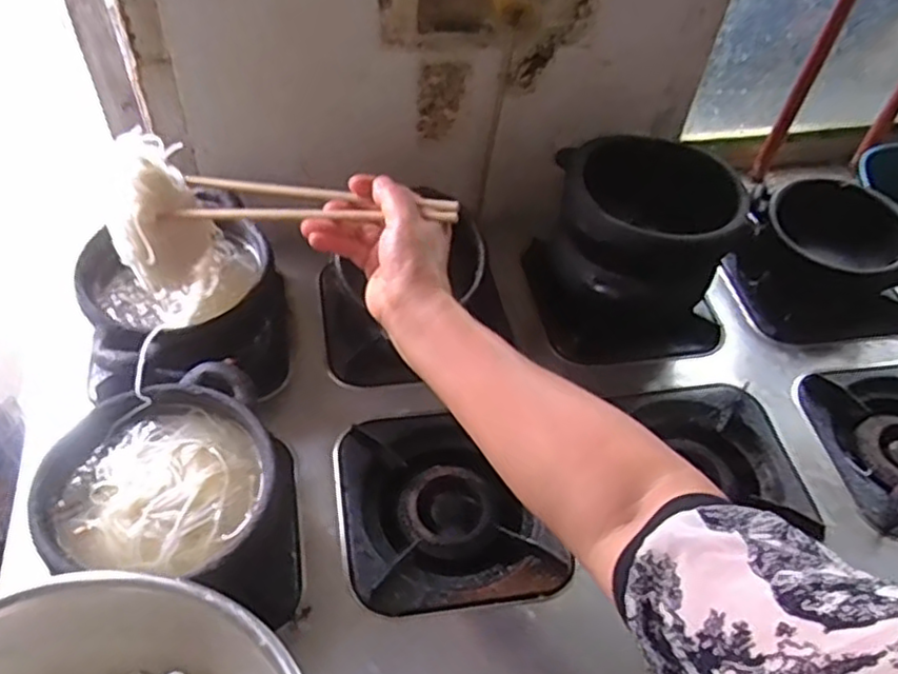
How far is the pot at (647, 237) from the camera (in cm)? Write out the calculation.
Edges: (554, 227), (748, 227)
Actual size: about 18.7 cm
Apparent size = 748 - 554 = 194 px
Focal length: about 720 px
Distance = focal length * actual size / apparent size = 720 * 18.7 / 194 = 69.4 cm
